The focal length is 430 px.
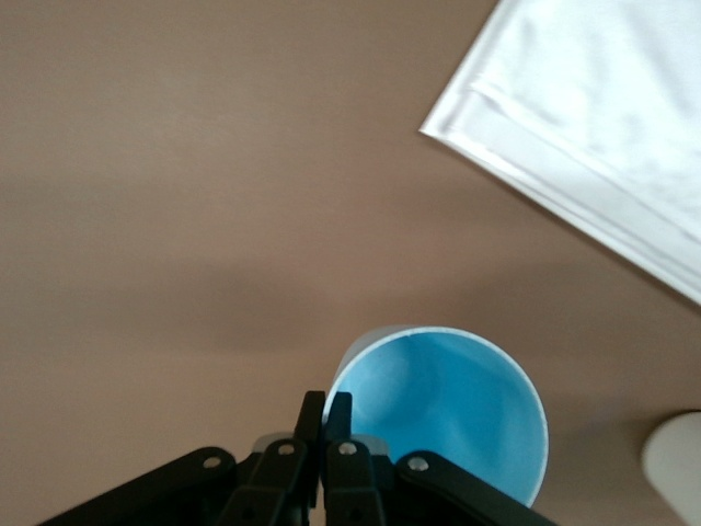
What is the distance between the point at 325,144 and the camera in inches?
12.58

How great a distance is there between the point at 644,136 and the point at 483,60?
0.434 ft

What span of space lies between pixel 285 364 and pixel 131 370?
0.444ft

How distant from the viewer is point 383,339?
0.14 metres

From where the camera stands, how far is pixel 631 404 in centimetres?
36.6

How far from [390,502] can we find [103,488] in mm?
409

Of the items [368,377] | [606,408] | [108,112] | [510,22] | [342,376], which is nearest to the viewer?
[342,376]

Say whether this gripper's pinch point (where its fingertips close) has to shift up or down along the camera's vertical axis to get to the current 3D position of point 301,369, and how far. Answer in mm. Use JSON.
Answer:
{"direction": "down", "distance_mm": 25}

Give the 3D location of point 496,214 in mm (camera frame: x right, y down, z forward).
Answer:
(111, -42, 329)

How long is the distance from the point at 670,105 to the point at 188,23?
35.2 cm

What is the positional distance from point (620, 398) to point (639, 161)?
20.0cm

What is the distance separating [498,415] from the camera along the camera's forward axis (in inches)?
6.58

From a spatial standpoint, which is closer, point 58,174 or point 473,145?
point 473,145

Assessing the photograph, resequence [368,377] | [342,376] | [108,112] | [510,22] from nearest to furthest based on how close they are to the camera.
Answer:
[342,376] < [368,377] < [510,22] < [108,112]

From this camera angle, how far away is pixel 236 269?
13.56 inches

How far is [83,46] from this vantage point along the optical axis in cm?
30.7

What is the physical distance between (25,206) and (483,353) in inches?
14.41

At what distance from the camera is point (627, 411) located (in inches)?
14.48

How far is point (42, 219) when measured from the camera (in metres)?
0.34

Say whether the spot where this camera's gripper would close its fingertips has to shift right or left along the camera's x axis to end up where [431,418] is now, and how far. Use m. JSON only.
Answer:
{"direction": "right", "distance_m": 0.048}

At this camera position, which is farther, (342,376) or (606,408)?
(606,408)

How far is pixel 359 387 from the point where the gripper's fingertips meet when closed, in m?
0.05

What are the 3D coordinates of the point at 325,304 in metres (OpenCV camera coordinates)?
(-0.023, 0.030, 0.350)

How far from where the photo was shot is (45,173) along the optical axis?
329mm

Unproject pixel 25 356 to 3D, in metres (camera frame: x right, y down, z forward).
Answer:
(-0.287, 0.078, 0.367)

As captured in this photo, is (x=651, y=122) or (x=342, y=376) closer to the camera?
(x=342, y=376)

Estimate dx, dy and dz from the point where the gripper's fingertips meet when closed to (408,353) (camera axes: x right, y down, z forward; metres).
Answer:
(0.038, -0.019, 0.050)
